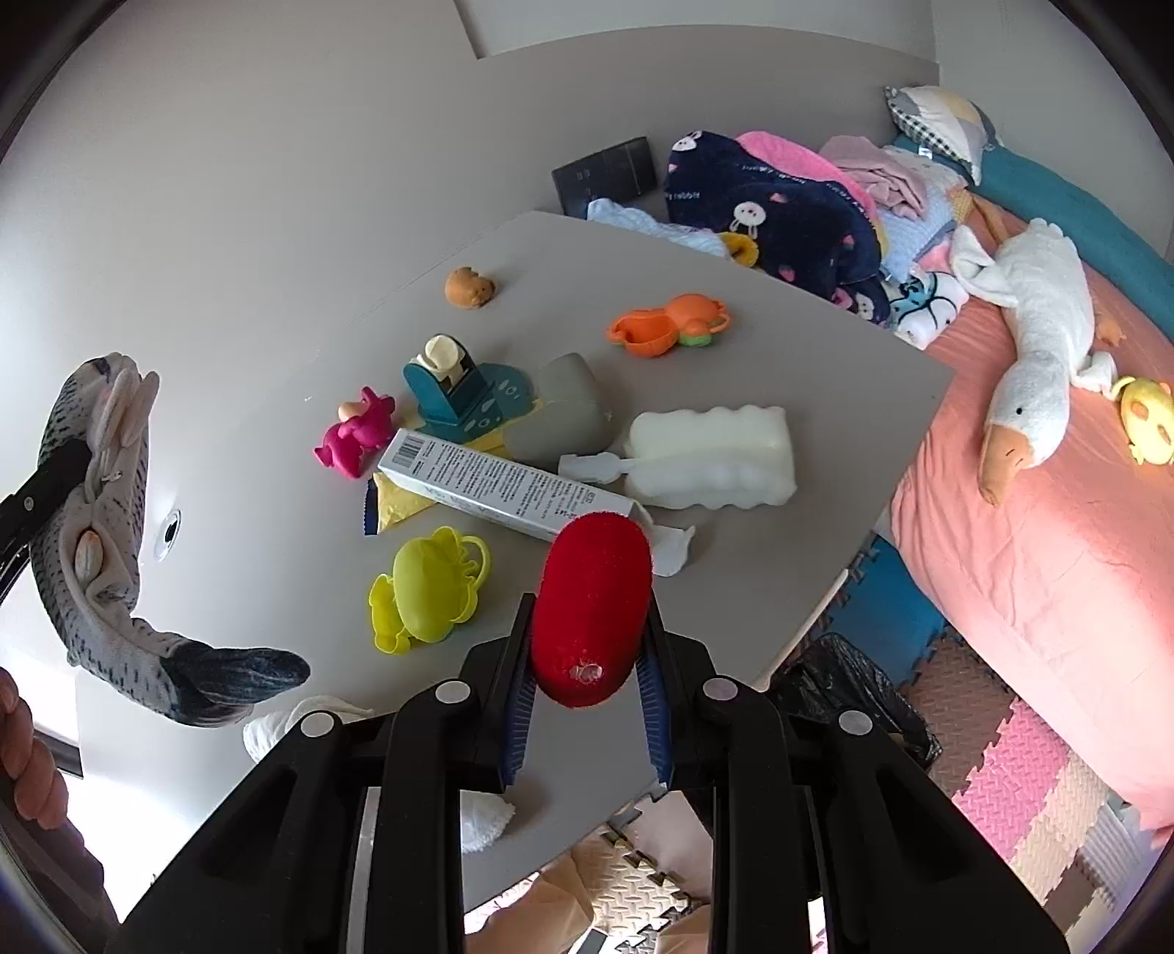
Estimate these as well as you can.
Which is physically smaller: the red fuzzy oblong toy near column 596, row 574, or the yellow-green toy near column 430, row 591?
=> red fuzzy oblong toy
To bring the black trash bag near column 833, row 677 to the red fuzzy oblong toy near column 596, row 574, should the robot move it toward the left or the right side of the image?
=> left
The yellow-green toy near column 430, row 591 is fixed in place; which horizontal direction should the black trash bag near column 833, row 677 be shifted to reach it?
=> left
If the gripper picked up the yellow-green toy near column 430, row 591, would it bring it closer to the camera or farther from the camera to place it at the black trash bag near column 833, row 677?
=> farther
